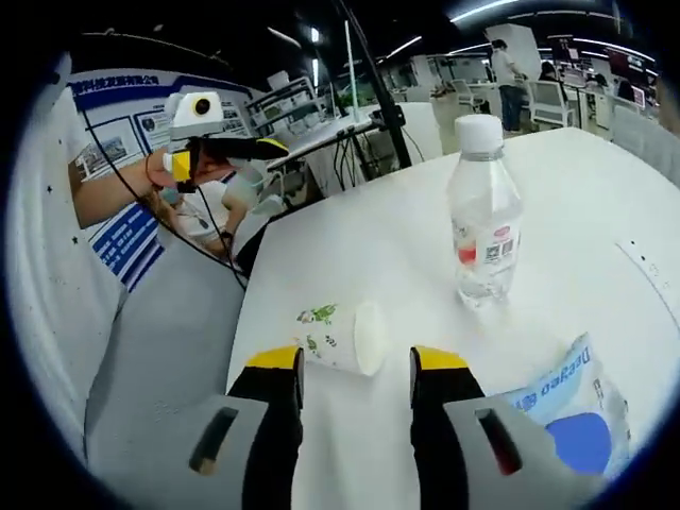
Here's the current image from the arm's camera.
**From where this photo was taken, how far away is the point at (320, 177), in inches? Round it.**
75

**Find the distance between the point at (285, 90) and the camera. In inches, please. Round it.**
142

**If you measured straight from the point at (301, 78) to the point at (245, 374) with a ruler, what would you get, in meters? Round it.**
4.94

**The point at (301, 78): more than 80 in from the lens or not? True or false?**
True

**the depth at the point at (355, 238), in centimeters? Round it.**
37

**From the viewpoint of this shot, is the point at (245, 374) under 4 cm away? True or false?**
False

